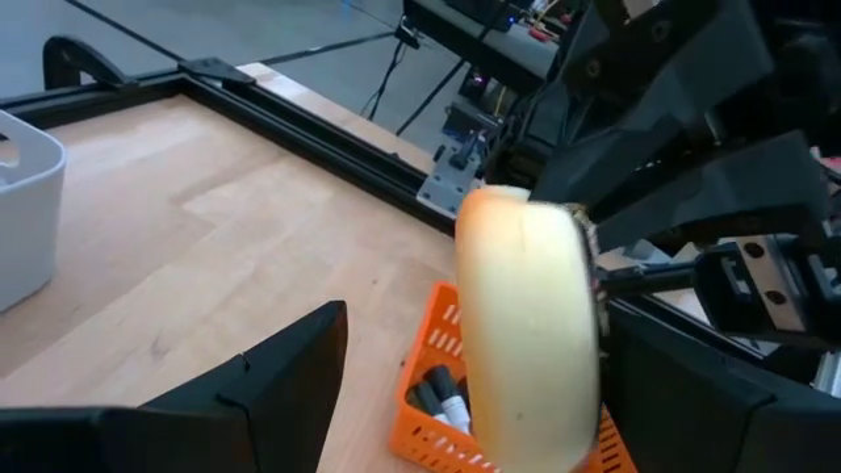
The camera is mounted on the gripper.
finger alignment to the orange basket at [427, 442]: 1 centimeter to the left and 12 centimeters down
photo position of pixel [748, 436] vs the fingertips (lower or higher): Lower
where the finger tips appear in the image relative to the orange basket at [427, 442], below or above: Above
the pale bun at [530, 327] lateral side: Right
